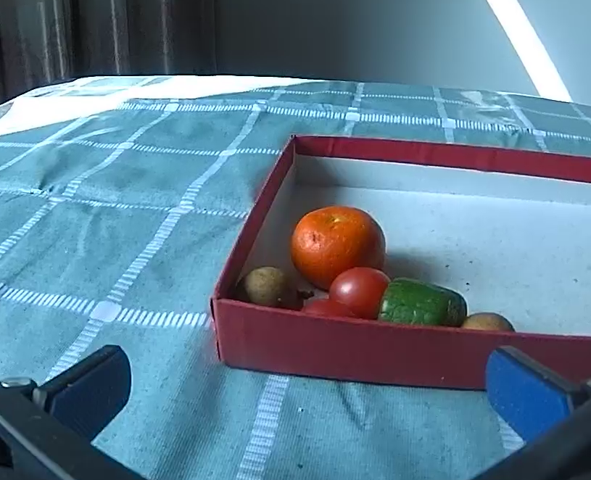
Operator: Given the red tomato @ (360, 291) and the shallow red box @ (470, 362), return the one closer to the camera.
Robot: the shallow red box
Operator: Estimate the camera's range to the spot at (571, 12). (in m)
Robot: roughly 0.936 m
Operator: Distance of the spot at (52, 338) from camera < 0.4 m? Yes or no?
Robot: yes
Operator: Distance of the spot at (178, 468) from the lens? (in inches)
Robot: roughly 6.6 in
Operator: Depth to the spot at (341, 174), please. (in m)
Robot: roughly 0.354 m
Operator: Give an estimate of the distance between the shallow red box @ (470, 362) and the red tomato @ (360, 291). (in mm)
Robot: roughly 54 mm
